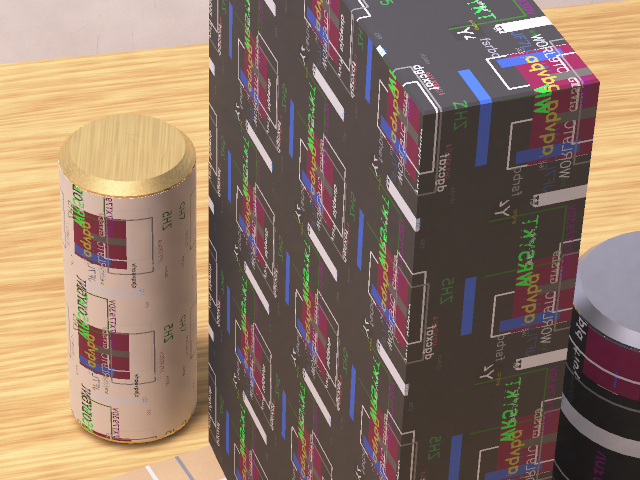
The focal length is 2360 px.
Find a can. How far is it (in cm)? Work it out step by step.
Pixel: (130, 276)
Endpoints: (126, 114), (133, 443)
Size in the image = √((133 - 126)² + (443 - 114)²) = 329 px
True size ≈ 13.9 cm
Distance = focal length · true size / size in the image = 2360 · 13.9 / 329 = 99.7 cm
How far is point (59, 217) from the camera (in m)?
1.092
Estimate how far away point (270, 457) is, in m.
0.880
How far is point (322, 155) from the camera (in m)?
0.748
